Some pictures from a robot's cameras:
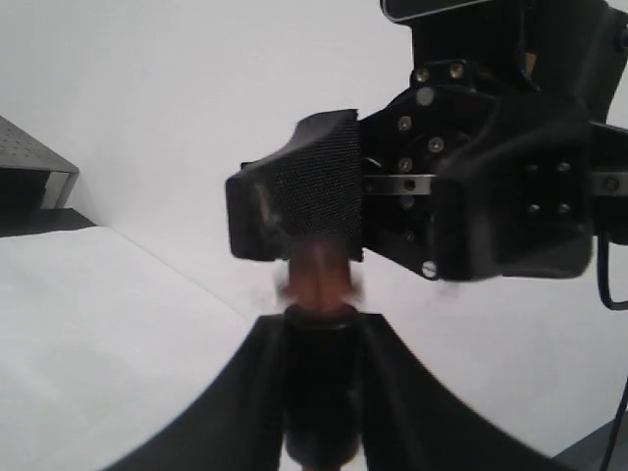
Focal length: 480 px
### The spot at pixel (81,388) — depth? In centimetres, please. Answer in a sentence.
Along the camera's viewing axis, the spot at pixel (81,388) is 49.1 centimetres out.

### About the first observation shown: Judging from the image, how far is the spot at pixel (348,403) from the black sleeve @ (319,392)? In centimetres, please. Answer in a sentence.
distance from the spot at pixel (348,403) to the black sleeve @ (319,392) is roughly 0.7 centimetres

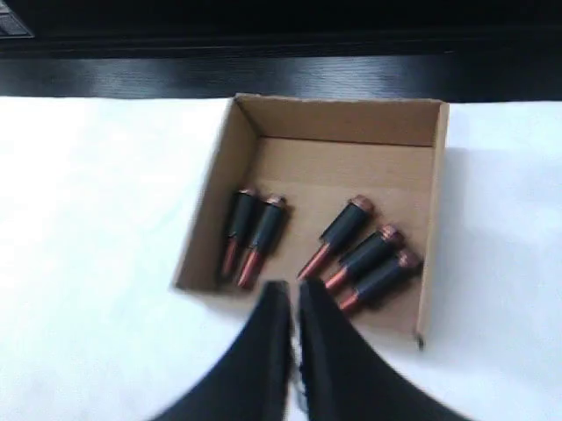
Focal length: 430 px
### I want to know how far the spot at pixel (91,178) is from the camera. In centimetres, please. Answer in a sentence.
The camera sees the spot at pixel (91,178) at a depth of 38.6 centimetres.

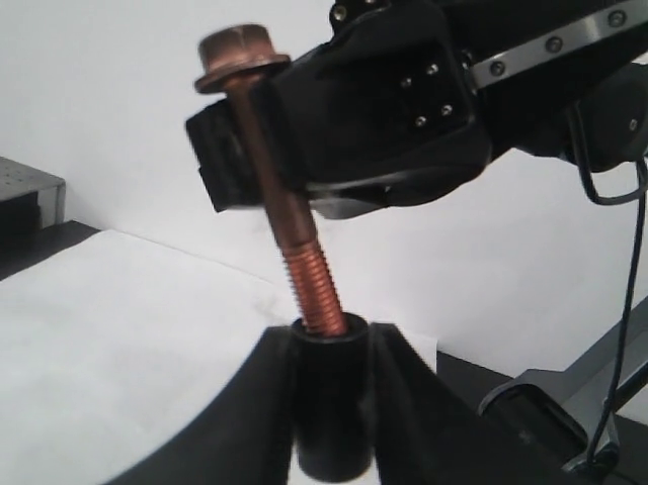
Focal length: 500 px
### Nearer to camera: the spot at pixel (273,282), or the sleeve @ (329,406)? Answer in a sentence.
Looking at the spot at pixel (273,282) and the sleeve @ (329,406), the camera sits closer to the sleeve @ (329,406).

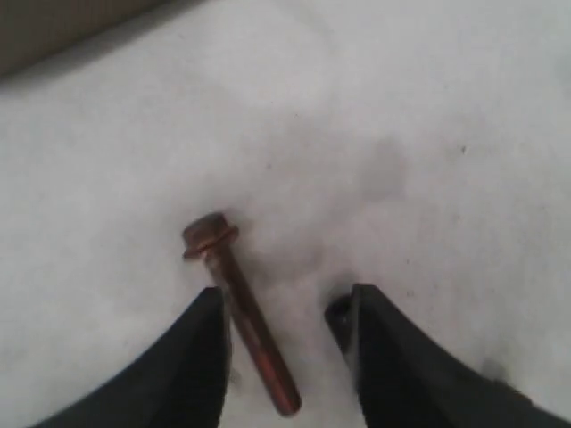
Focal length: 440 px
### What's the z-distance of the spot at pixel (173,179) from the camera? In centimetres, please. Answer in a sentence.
The depth of the spot at pixel (173,179) is 16.7 centimetres.

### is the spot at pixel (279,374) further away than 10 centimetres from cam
yep

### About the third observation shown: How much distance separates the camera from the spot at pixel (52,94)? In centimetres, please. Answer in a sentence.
Seen from the camera, the spot at pixel (52,94) lies at a depth of 85.5 centimetres.

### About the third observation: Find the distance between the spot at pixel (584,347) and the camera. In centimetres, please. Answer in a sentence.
The camera depth at the spot at pixel (584,347) is 75.4 centimetres.

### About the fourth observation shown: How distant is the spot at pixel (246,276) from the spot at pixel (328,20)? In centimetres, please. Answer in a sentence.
As the crow flies, the spot at pixel (328,20) to the spot at pixel (246,276) is 11.3 centimetres.

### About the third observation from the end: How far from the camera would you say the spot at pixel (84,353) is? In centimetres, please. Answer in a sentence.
From where the picture was taken, the spot at pixel (84,353) is about 30.7 centimetres away.

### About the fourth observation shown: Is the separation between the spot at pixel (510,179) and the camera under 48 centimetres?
yep

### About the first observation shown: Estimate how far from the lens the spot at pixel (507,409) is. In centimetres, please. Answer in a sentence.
The depth of the spot at pixel (507,409) is 71.8 centimetres.

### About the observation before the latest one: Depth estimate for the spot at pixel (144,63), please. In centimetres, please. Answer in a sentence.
Measured from the camera, the spot at pixel (144,63) is 78.4 centimetres away.

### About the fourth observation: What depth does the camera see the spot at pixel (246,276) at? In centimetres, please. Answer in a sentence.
The camera depth at the spot at pixel (246,276) is 17.1 centimetres.

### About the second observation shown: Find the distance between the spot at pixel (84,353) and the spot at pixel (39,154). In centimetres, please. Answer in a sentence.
Going straight from the spot at pixel (84,353) to the spot at pixel (39,154) covers 20.9 centimetres.

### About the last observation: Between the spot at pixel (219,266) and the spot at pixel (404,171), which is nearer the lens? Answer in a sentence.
Between the spot at pixel (404,171) and the spot at pixel (219,266), the one closer to the camera is the spot at pixel (219,266).

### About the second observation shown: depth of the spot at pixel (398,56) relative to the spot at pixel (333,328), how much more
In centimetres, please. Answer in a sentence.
The distance from the camera to the spot at pixel (398,56) exceeds that to the spot at pixel (333,328) by 30.6 centimetres.

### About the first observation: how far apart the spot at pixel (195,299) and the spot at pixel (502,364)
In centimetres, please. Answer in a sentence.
Between the spot at pixel (195,299) and the spot at pixel (502,364), the distance is 48.1 centimetres.

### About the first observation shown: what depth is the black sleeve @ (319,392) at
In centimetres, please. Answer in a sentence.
The black sleeve @ (319,392) is at a depth of 10.5 centimetres.

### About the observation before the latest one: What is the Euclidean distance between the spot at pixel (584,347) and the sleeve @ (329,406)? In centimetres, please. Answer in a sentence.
The distance separating the spot at pixel (584,347) and the sleeve @ (329,406) is roughly 77.2 centimetres.

